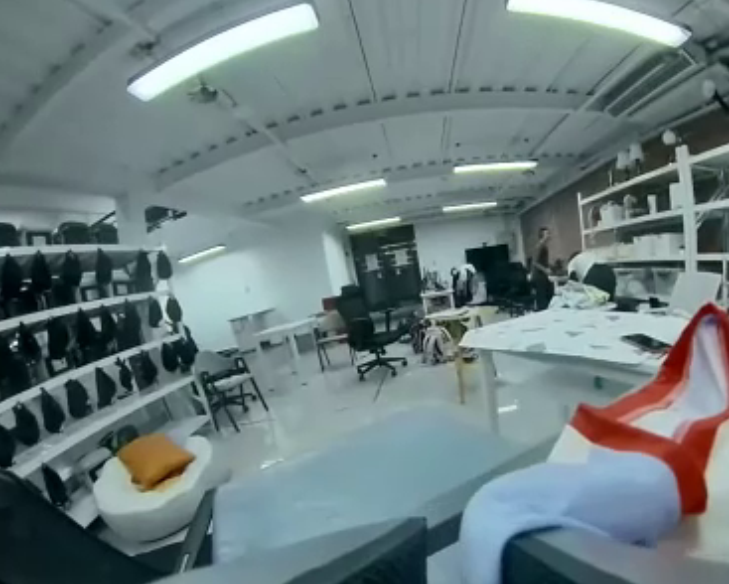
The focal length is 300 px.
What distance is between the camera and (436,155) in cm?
463.1

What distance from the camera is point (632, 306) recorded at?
2.554 meters

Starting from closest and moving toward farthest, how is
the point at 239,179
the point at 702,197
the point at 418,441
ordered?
1. the point at 418,441
2. the point at 702,197
3. the point at 239,179

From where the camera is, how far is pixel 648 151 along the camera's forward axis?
266.7 centimetres

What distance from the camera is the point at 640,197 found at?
8.288 ft

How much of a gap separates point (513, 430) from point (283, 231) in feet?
16.191

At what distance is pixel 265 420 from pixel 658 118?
215.28 inches

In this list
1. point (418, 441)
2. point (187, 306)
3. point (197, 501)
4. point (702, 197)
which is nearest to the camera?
point (418, 441)

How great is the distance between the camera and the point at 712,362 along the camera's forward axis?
117 mm

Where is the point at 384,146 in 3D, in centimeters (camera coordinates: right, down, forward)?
(19.6, -201.4, 416.3)

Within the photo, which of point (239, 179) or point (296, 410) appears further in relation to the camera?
point (239, 179)

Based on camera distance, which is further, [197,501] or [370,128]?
[370,128]

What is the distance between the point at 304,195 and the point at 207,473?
148.63 inches

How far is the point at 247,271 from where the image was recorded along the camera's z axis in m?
5.655

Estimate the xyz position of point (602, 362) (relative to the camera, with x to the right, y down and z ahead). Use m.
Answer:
(0.558, 0.146, 0.547)

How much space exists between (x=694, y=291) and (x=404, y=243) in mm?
4168

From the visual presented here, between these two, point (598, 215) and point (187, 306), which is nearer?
point (598, 215)

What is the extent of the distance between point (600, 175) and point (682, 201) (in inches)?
90.52

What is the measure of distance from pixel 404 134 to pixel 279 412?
3.656m

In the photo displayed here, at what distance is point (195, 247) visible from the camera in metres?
5.798

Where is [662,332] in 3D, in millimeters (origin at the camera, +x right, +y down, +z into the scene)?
(896, 74, 624)

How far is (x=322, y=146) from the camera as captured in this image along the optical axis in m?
3.920

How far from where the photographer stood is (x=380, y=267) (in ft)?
17.100
